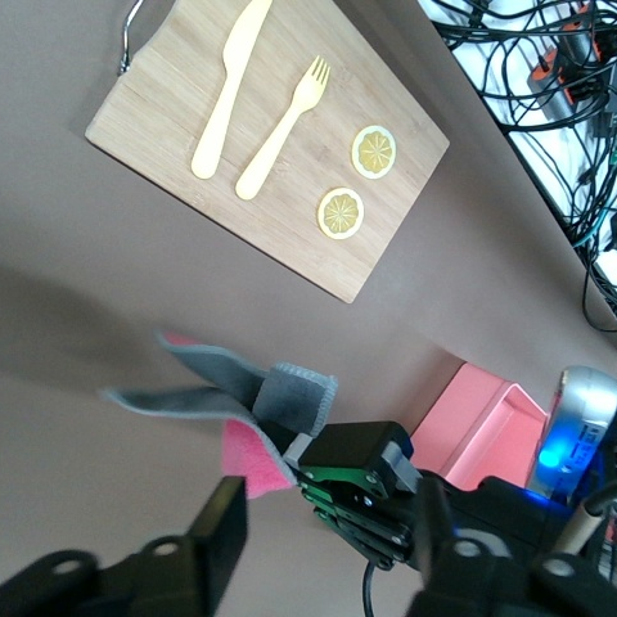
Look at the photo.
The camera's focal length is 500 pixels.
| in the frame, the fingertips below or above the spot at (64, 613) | above |
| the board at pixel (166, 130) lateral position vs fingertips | left 163 millimeters |
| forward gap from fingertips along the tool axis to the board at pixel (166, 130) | 290 millimeters |
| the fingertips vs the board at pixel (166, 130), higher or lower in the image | lower |
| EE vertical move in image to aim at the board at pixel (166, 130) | up |
